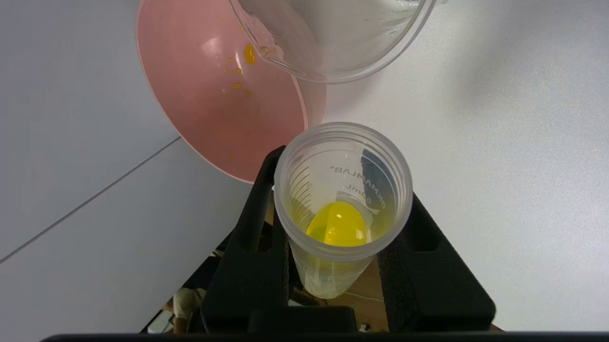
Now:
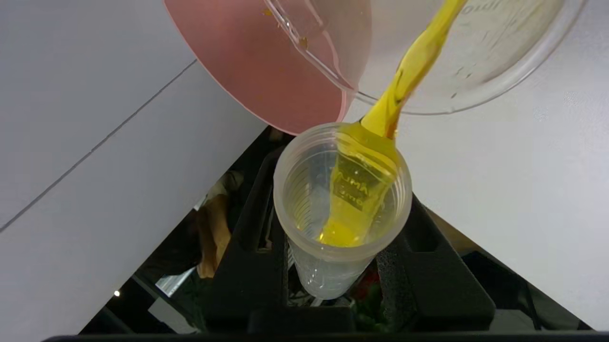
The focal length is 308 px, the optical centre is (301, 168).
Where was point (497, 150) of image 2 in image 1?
[453, 186]
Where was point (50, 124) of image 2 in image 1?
[13, 195]
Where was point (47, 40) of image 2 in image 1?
[33, 111]
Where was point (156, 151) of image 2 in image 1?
[122, 237]
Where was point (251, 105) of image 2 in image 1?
[224, 164]
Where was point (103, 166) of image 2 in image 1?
[61, 250]
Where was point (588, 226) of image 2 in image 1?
[554, 251]
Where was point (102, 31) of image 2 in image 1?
[86, 109]
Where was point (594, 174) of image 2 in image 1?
[537, 191]
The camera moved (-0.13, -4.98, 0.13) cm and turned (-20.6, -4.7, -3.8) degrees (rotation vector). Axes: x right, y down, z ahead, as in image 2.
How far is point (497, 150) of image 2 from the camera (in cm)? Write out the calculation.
In image 1: (453, 186)
Lens distortion: small
With the camera's turn undone = (453, 186) rotated by (20.6, 4.7, 3.8) degrees = (495, 83)
Disparity in y = 83 - 150 = -67 px
Pixels from centre = 83 - 168 = -85 px
Depth = (focal length · move down - pixels from centre · move ahead) / disparity = (308 · (-4.98) - (-85) · 0.13) / (-67) = (-1533.84 - (-11.05)) / (-67) = -1522.79 / (-67) = 22.7 cm
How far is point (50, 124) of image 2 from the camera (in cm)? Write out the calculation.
In image 1: (13, 195)
Lens distortion: small
With the camera's turn undone = (13, 195) rotated by (20.6, 4.7, 3.8) degrees = (49, 66)
Disparity in y = 66 - 124 = -58 px
Pixels from centre = 66 - 168 = -102 px
Depth = (focal length · move down - pixels from centre · move ahead) / disparity = (308 · (-4.98) - (-102) · 0.13) / (-58) = (-1533.84 - (-13.26)) / (-58) = -1520.58 / (-58) = 26.2 cm
